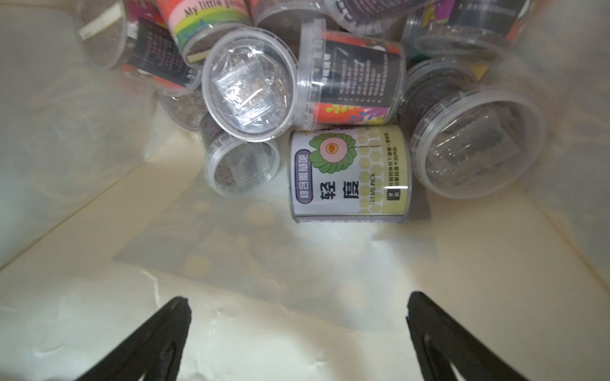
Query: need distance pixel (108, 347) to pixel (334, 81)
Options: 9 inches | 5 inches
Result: 9 inches
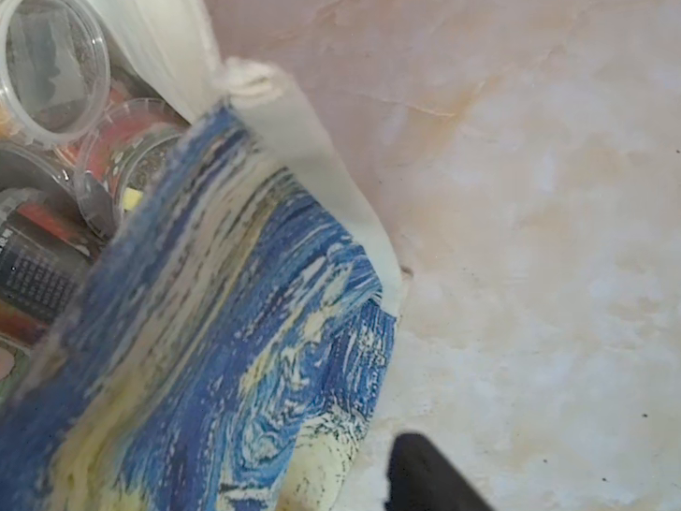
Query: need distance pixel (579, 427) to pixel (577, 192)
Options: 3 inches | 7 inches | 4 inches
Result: 4 inches
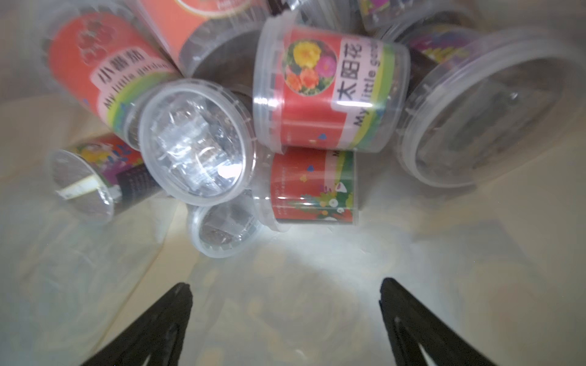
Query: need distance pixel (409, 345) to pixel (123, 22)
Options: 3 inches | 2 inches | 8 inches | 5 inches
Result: 8 inches
